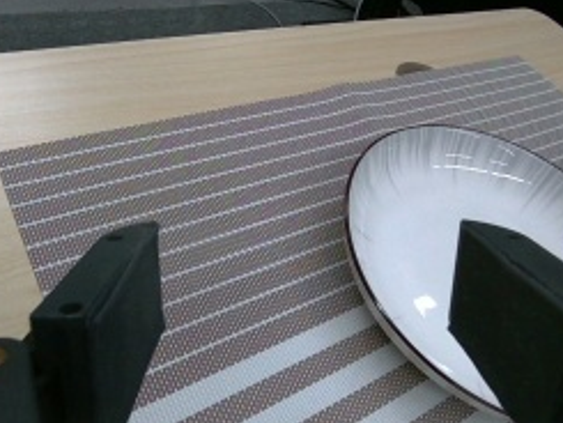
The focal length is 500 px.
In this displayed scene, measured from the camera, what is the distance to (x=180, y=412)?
0.198 meters

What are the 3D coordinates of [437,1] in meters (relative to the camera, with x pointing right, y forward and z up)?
(0.440, 1.426, 0.593)

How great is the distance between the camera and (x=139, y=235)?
0.094 metres

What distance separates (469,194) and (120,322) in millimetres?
280

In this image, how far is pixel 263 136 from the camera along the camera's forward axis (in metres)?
0.314

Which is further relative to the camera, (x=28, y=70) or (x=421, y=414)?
(x=28, y=70)

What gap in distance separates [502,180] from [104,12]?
146.4cm

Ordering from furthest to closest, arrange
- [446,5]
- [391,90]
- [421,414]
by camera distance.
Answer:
[446,5], [391,90], [421,414]

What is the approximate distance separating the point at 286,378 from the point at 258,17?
63.20 inches

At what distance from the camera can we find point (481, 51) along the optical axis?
465 millimetres

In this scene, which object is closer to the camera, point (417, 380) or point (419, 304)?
point (417, 380)

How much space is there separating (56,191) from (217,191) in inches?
3.25

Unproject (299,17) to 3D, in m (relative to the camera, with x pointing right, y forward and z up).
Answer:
(0.061, 1.712, 0.660)

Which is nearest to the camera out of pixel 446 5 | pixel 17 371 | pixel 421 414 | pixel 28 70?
pixel 17 371

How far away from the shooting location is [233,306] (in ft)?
0.767

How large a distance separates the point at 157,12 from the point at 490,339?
164.9 centimetres

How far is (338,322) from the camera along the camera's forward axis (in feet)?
0.797

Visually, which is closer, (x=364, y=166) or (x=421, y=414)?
(x=421, y=414)

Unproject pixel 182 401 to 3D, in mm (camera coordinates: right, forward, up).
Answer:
(-40, 201, -78)

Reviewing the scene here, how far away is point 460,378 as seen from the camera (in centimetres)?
23.8

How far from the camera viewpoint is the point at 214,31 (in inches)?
61.12

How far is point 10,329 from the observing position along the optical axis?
7.91 inches

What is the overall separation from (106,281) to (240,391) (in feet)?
0.488
